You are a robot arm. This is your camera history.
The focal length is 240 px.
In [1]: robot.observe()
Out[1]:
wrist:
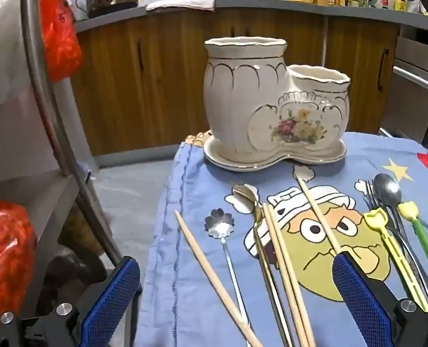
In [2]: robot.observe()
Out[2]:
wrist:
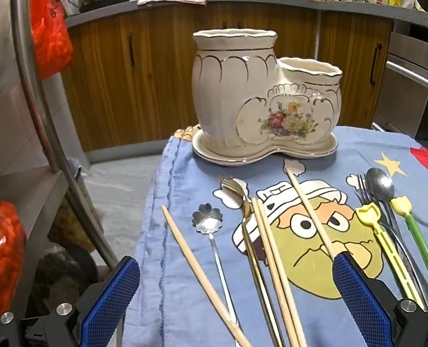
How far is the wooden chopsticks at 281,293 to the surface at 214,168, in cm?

16.4cm

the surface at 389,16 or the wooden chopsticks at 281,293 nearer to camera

The wooden chopsticks at 281,293

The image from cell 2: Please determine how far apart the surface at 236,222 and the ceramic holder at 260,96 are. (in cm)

12.1cm

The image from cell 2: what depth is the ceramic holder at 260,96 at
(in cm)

21.8cm

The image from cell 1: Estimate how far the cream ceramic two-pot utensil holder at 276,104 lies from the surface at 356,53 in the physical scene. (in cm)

79.2cm

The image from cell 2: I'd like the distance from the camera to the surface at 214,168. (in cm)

28.1cm

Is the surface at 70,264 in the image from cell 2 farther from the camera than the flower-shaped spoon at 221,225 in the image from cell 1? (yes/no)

Yes

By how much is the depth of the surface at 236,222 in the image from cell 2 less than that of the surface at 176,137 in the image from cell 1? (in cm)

98.0cm

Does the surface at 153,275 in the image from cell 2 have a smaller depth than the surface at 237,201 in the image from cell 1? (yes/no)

Yes

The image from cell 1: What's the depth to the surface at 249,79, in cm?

21.1cm

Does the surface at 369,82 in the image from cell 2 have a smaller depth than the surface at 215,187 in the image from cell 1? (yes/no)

No

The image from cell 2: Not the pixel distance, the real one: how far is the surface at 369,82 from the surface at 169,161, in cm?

74.4cm

